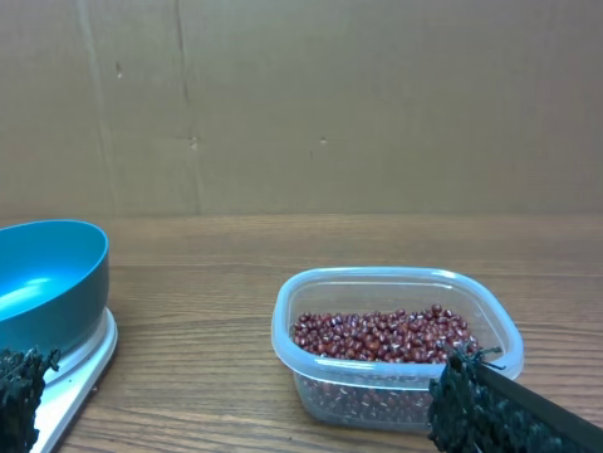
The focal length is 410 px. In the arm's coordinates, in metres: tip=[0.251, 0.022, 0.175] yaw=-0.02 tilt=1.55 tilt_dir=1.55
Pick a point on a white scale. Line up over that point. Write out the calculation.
White scale: pixel (69, 381)
Spot straight below the gripper: below the picture
Gap right in the picture: about -0.149 m
Gap up in the picture: about 0.164 m
Picture right, in the arm's axes = (cos(yaw), sin(yaw)) = (cos(-0.02), sin(-0.02)) = (1.000, -0.020)
Picture up, in the arm's axes = (-sin(yaw), cos(yaw)) = (0.020, 1.000)
Move = gap right * picture right + gap up * picture up = -0.149 * (1.000, -0.020) + 0.164 * (0.020, 1.000) = (-0.146, 0.167) m
New position = tip + move = (0.251, 0.022) + (-0.146, 0.167) = (0.105, 0.189) m
Distance to move = sqrt((-0.146)^2 + 0.167^2) = 0.222 m
Lined up before moving (within 0.02 m)? 0.222 >= 0.02, so no
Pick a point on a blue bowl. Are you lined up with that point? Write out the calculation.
Blue bowl: pixel (9, 291)
Spot straight below the gripper: below the picture
Gap right in the picture: about -0.241 m
Gap up in the picture: about 0.258 m
Picture right, in the arm's axes = (cos(yaw), sin(yaw)) = (cos(-0.02), sin(-0.02)) = (1.000, -0.020)
Picture up, in the arm's axes = (-sin(yaw), cos(yaw)) = (0.020, 1.000)
Move = gap right * picture right + gap up * picture up = -0.241 * (1.000, -0.020) + 0.258 * (0.020, 1.000) = (-0.236, 0.263) m
New position = tip + move = (0.251, 0.022) + (-0.236, 0.263) = (0.015, 0.285) m
Distance to move = sqrt((-0.236)^2 + 0.263^2) = 0.353 m
Lined up (within 0.02 m)? 0.353 >= 0.02, so no
